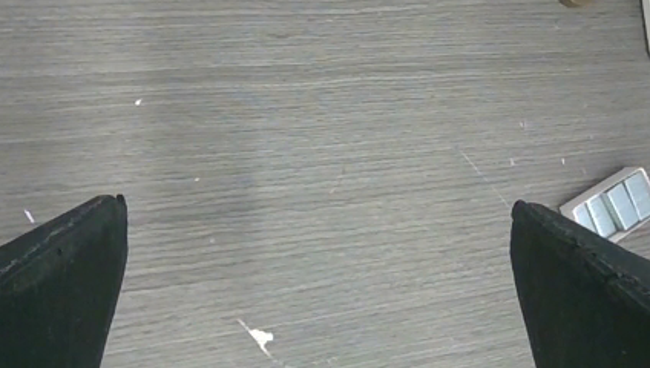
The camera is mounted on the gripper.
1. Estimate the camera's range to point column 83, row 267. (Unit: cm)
The camera is 12.4cm from point column 83, row 267.
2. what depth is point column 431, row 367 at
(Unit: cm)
35.7cm, roughly.
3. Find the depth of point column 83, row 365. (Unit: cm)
It's roughly 12.6cm from the lens.
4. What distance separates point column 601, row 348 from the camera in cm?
Looks like 10.1cm.
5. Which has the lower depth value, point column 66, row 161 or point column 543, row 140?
It's point column 66, row 161.
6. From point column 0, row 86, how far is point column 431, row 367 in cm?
Estimated: 25.3cm.
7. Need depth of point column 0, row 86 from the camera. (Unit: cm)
29.0cm.
